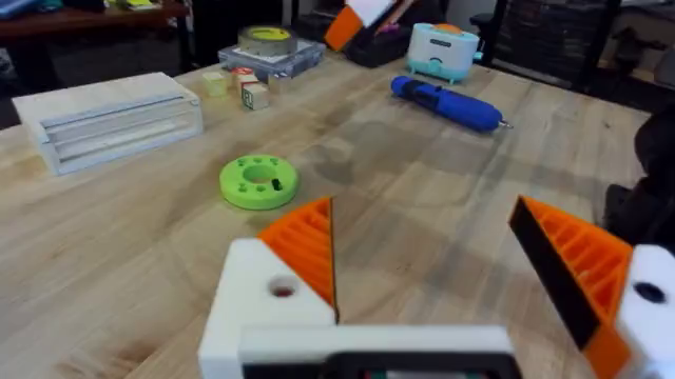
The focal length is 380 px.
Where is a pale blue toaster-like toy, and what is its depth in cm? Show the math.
Position in the image: (443, 48)
Endpoints: (409, 44), (473, 60)
Size in the image = √((473 − 409)² + (60 − 44)²) = 66 px
True size ≈ 13.1 cm
Distance from the camera = focal length × true size ÷ size in the image = 380 × 13.1 ÷ 66 = 75.4 cm
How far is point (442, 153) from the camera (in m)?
0.57
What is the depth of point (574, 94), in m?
0.83
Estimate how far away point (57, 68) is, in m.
2.69
